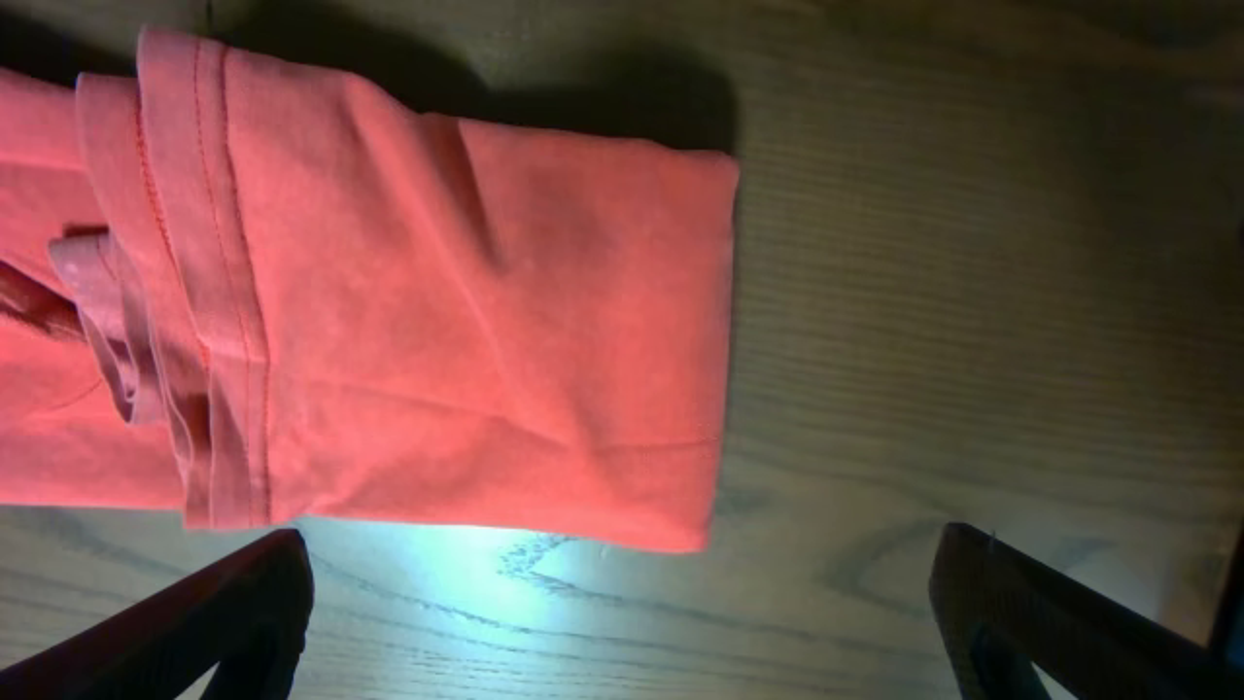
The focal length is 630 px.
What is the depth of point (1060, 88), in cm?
22.3
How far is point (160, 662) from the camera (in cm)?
6.5
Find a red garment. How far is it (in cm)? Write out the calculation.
Location: (399, 294)
Edge pixels: (348, 517), (370, 84)
Span in pixels = √((370 - 348)² + (517 - 84)²) = 434 px
Actual span ≈ 14.2 cm
Distance = focal length × actual span / span in pixels = 630 × 14.2 / 434 = 20.6 cm
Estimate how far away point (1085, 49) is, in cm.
22.0
